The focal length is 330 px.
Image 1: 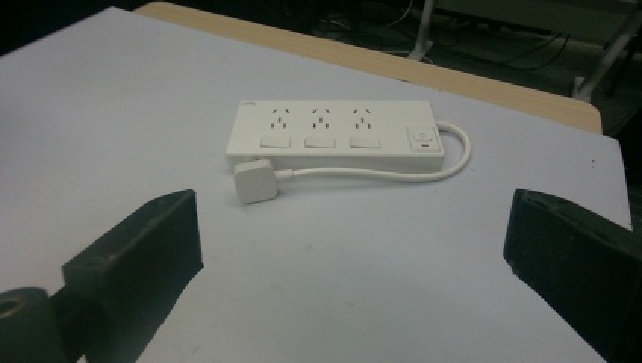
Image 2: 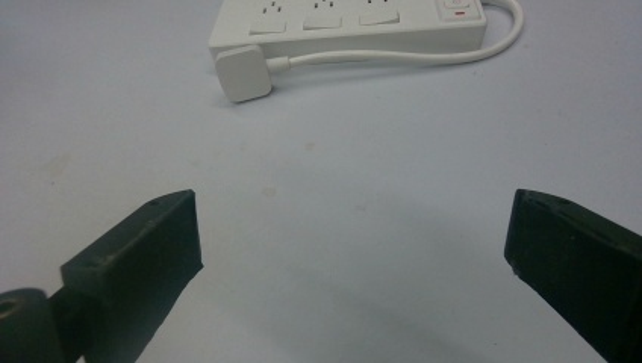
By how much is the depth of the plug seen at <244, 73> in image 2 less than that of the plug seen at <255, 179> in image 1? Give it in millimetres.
57
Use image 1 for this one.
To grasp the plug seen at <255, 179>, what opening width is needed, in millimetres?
35
